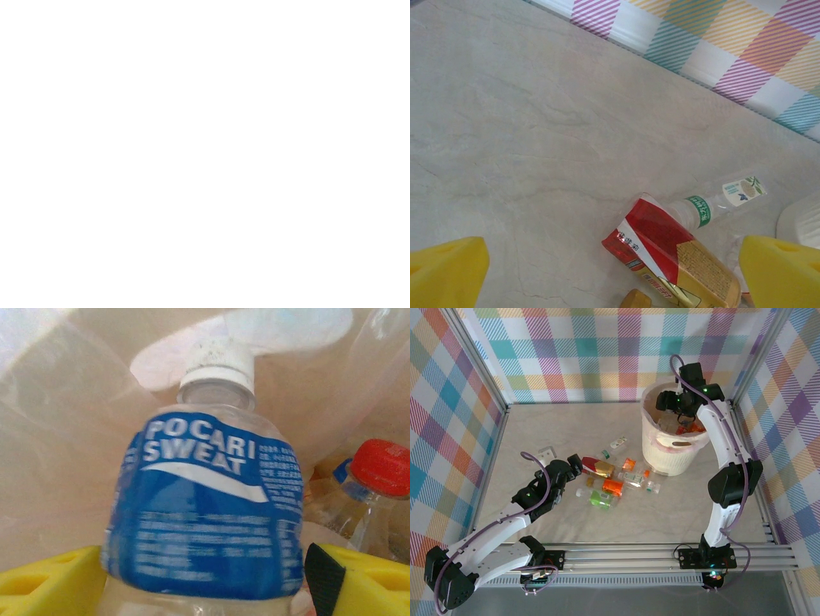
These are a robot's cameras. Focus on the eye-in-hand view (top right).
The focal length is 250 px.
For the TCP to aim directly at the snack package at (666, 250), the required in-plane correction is 5.3 cm right and 11.8 cm down.
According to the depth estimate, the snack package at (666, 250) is 24.3 cm from the camera.
